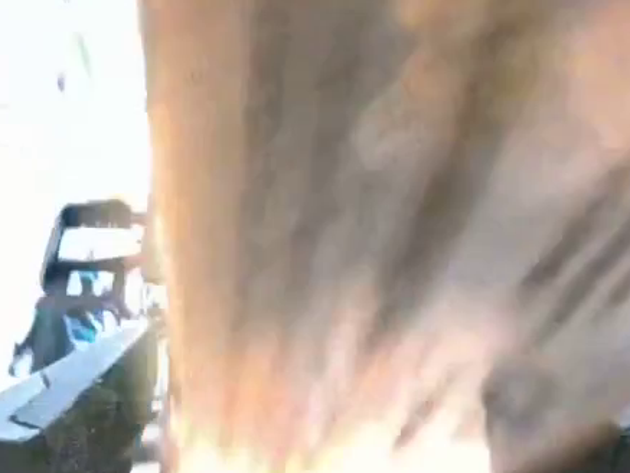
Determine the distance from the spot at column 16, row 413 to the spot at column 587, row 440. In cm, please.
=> 8.0 cm
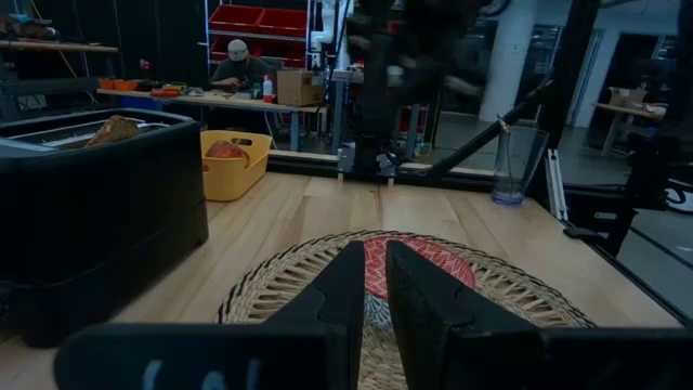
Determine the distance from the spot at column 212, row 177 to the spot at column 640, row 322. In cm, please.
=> 61.3 cm
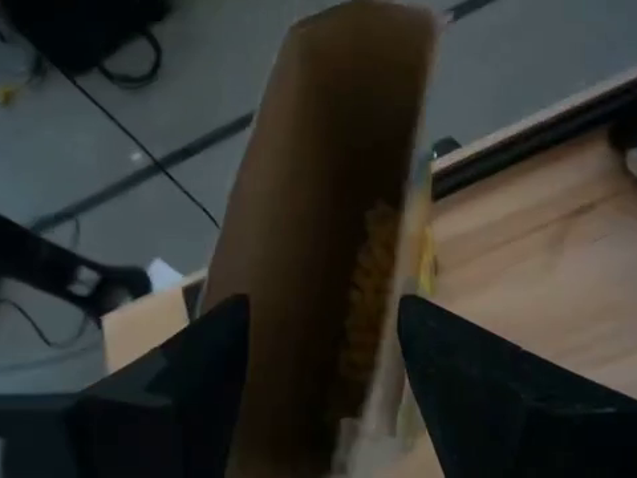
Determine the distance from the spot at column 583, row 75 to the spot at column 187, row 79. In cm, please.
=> 145.1 cm
